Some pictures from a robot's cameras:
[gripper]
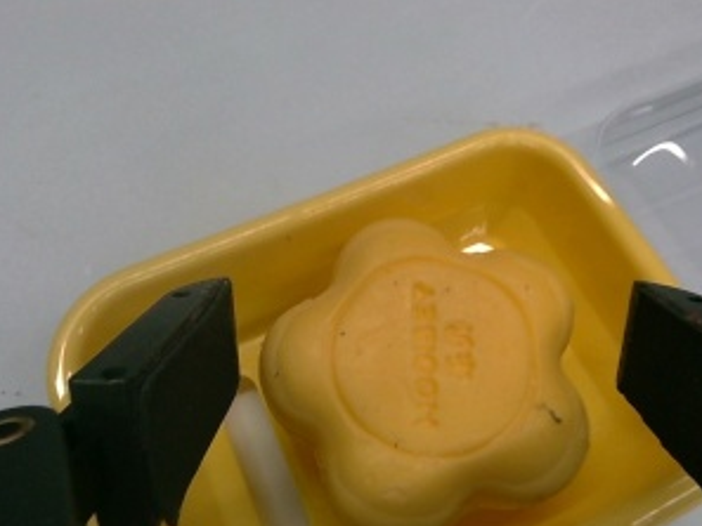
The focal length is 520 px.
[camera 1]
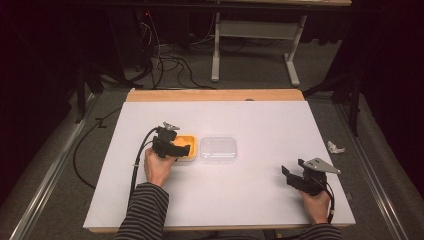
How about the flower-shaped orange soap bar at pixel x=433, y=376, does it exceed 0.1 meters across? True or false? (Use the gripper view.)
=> false
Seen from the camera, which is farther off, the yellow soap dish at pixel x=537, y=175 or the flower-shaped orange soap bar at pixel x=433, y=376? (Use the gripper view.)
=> The yellow soap dish, I'd say.
